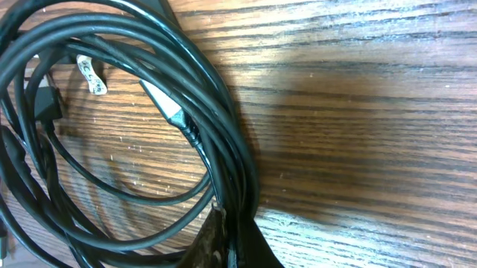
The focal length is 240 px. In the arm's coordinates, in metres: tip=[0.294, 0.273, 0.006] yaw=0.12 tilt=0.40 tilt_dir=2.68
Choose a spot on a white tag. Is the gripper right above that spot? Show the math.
White tag: pixel (98, 89)
Spot straight below the gripper: (242, 211)
Offset right in the image: about -0.082 m
Offset up in the image: about 0.049 m
Image right, in the arm's axes = (cos(yaw), sin(yaw)) = (cos(0.12), sin(0.12)) = (0.993, 0.120)
Image up, in the arm's axes = (-sin(yaw), cos(yaw)) = (-0.120, 0.993)
Move = offset right * image right + offset up * image up = -0.082 * (0.993, 0.120) + 0.049 * (-0.120, 0.993) = (-0.087, 0.039) m
Goal = tip + move = (0.294, 0.273) + (-0.087, 0.039) = (0.207, 0.312) m
Distance to move = sqrt((-0.087)^2 + 0.039^2) = 0.095 m
Lined up (within 0.02 m)? 0.095 >= 0.02, so no
